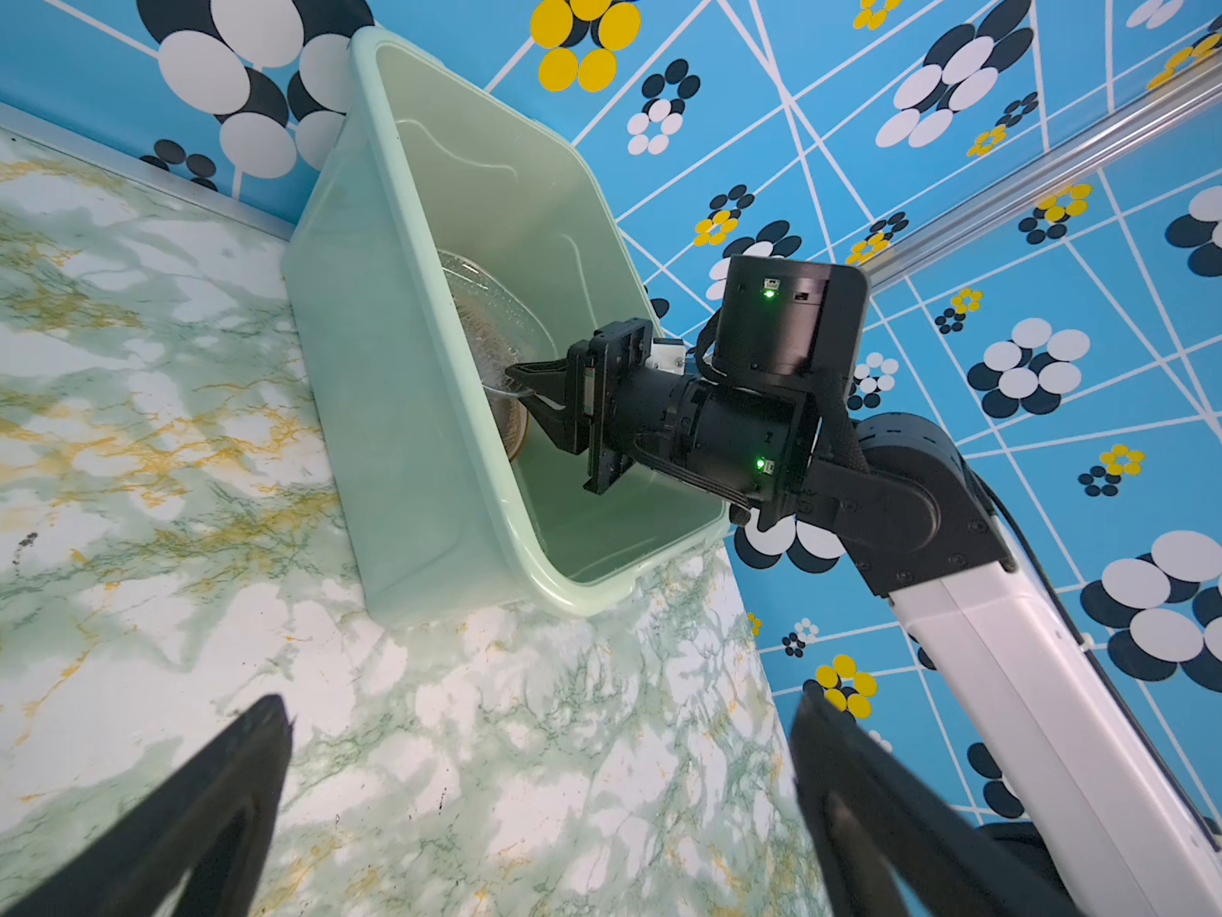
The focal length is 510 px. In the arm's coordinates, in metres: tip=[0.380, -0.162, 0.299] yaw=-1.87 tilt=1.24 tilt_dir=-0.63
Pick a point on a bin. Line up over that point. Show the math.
Bin: at (473, 529)
Spot straight below the gripper: (151, 801)
Offset right in the image ≈ 0.067 m
Offset up in the image ≈ 0.101 m
Image right, in the arm's axes = (cos(yaw), sin(yaw)) = (cos(-1.87), sin(-1.87)) = (-0.295, -0.956)
Image up, in the arm's axes = (-sin(yaw), cos(yaw)) = (0.956, -0.295)
Move = offset right * image right + offset up * image up = 0.067 * (-0.295, -0.956) + 0.101 * (0.956, -0.295) = (0.077, -0.094) m
New position = tip + move = (0.380, -0.162) + (0.077, -0.094) = (0.457, -0.256) m
Distance to move = sqrt(0.077^2 + (-0.094)^2) = 0.122 m
Lined up before moving (within 0.02 m)? 0.122 >= 0.02, so no
